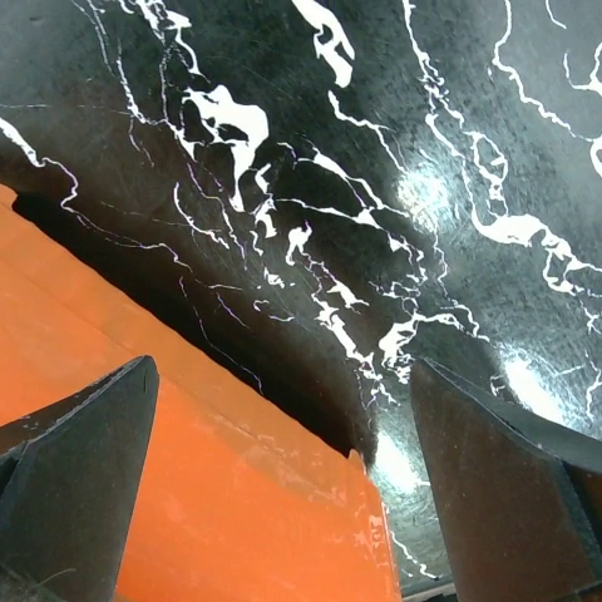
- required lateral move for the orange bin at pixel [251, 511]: left
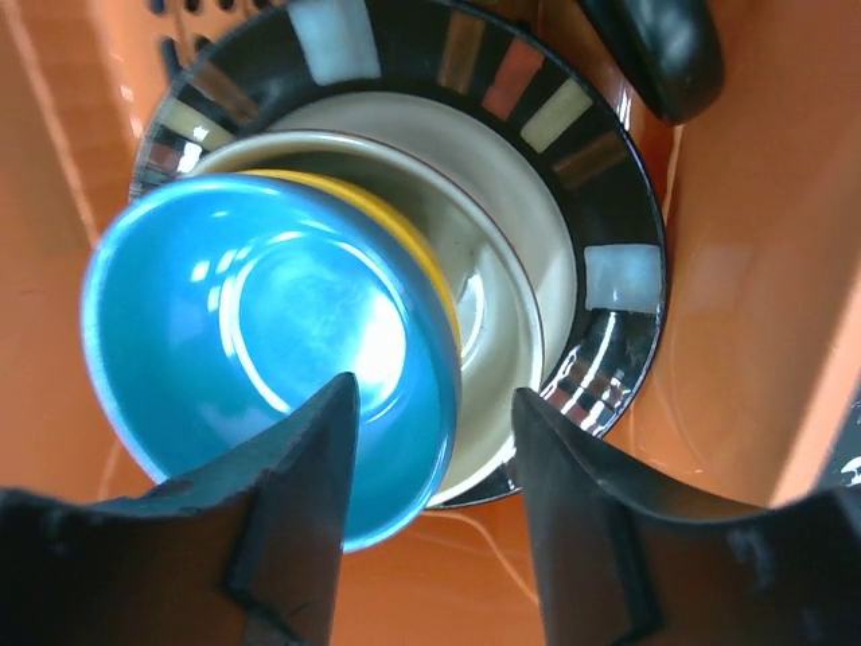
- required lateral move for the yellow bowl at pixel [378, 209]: left
